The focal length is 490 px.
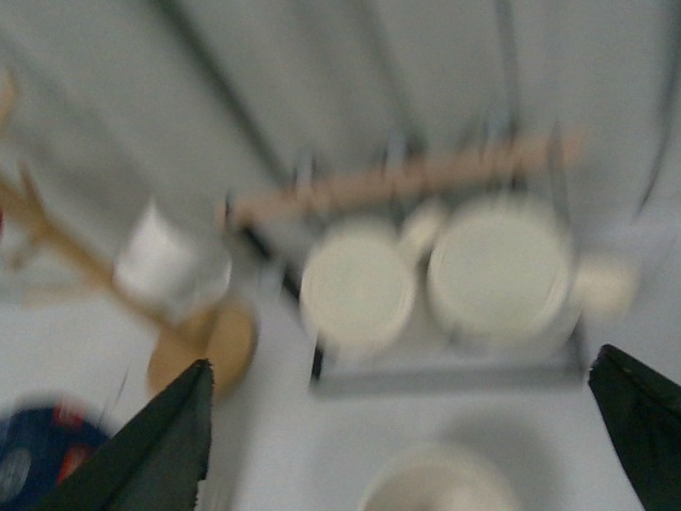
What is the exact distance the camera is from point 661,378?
0.086 meters

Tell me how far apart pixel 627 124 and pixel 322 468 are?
33.8 cm

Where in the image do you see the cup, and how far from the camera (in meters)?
[441, 499], 0.302 meters

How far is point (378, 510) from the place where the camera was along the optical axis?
282 millimetres

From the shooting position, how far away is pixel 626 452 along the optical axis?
0.089 meters

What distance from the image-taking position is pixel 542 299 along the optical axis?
22.4cm

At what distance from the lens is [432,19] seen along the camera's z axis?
27.5 cm

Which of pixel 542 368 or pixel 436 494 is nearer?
pixel 436 494

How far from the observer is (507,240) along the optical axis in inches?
9.26

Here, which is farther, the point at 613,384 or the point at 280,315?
the point at 280,315

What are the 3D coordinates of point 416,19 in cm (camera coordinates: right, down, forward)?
(4.3, -13.4, 27.6)

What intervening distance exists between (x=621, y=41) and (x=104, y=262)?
39.0 centimetres

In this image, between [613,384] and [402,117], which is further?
[402,117]

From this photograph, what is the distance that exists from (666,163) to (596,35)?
15.9cm

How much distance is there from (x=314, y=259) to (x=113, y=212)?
11.09 inches

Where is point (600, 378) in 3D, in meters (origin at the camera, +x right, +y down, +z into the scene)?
(0.052, 0.024, 0.097)

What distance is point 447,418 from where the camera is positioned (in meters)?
0.357

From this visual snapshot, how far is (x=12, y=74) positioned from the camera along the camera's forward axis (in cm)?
33.4
